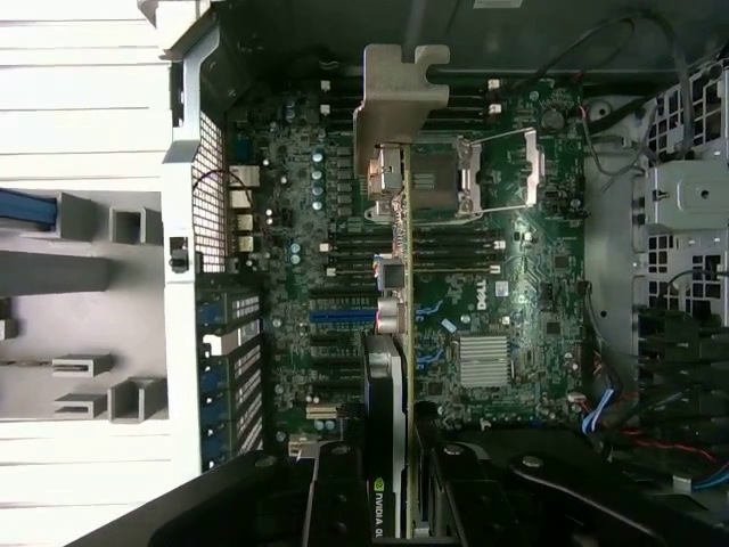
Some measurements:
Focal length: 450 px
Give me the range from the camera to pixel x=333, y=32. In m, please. About 0.323 metres
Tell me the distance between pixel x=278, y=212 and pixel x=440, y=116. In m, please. About 0.163 metres
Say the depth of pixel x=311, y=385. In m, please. About 0.394 metres
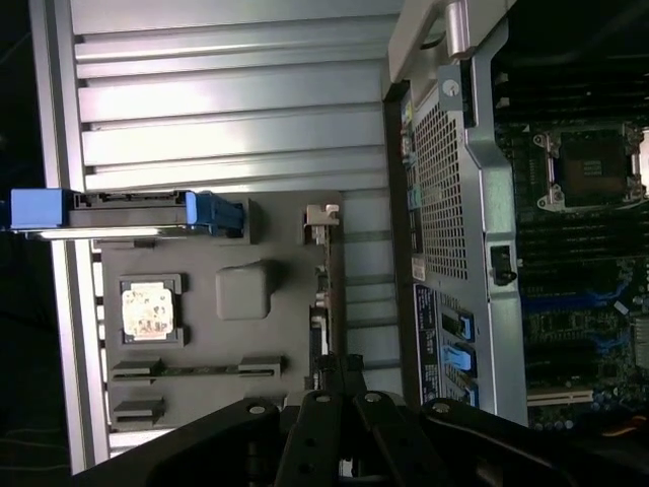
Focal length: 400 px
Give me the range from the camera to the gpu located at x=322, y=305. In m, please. About 0.294 metres
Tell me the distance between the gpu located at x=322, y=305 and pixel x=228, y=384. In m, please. About 0.137 metres
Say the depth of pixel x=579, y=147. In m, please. About 0.348 metres
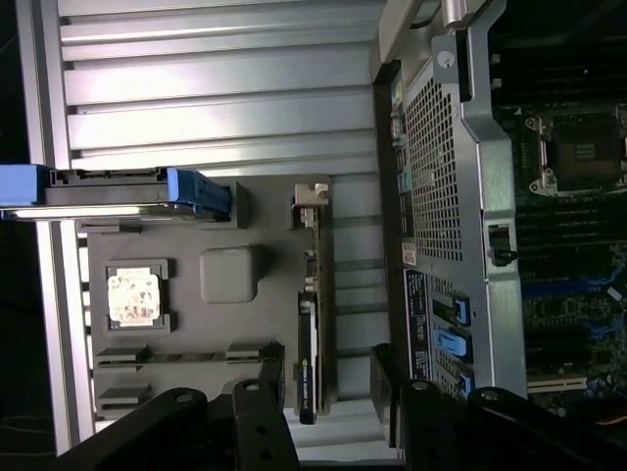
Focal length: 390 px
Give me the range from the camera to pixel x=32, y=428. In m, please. About 1.184 metres
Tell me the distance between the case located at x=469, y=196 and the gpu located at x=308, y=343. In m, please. About 0.147 metres
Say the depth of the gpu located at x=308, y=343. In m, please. About 0.271 metres
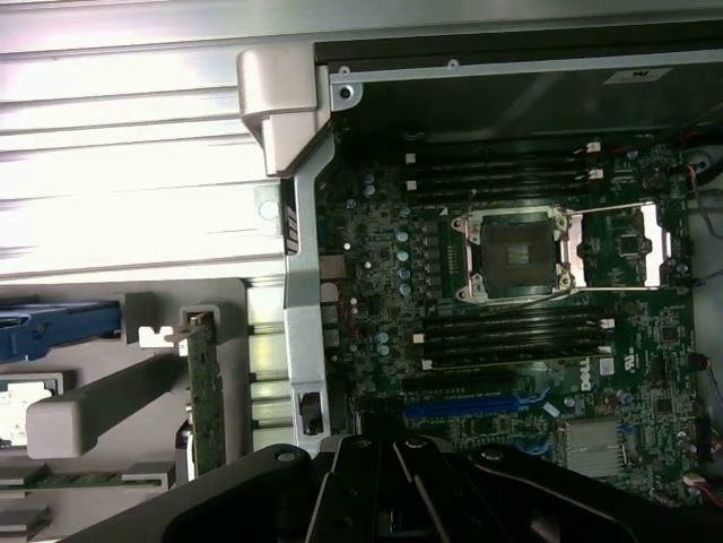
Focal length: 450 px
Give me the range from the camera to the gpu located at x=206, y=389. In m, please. About 0.310 metres
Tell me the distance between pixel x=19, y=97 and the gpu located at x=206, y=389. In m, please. About 0.292 metres
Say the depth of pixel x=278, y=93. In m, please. About 0.200 metres
